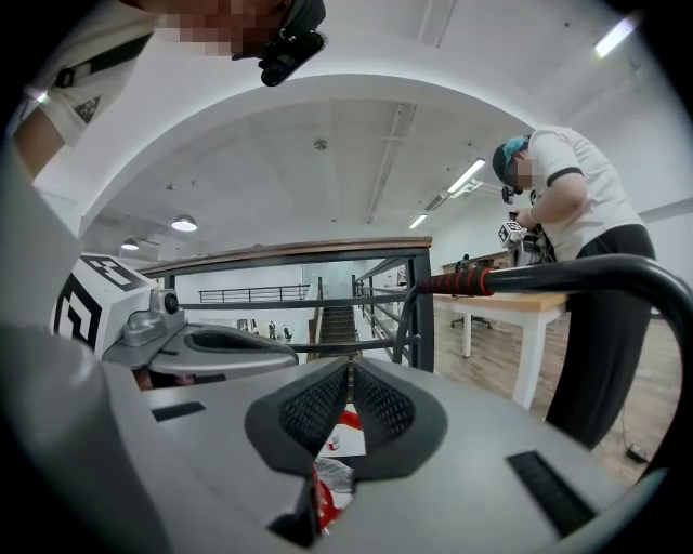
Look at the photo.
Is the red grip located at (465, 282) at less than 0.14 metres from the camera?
no

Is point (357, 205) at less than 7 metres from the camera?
yes

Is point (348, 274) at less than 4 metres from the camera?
no

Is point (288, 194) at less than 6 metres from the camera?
yes

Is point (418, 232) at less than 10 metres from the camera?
yes

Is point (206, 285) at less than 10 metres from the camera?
yes

